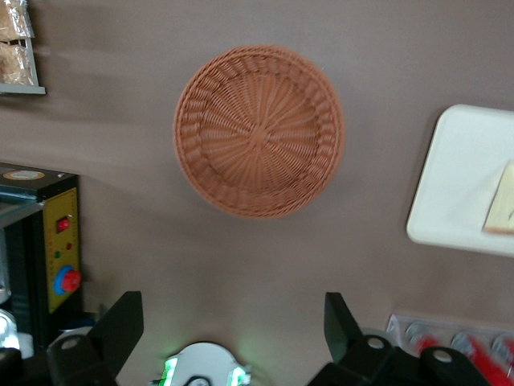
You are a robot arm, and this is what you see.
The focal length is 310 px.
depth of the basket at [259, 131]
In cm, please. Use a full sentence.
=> Measured from the camera, the basket at [259, 131] is 57.3 centimeters away.
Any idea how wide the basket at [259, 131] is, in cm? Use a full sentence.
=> Measured across, the basket at [259, 131] comes to 29.1 centimeters.
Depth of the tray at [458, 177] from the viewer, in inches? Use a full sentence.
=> The distance between the lens and the tray at [458, 177] is 23.3 inches.
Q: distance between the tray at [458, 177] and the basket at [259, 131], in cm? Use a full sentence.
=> The basket at [259, 131] lies at a distance from the tray at [458, 177] of about 38.9 centimeters.
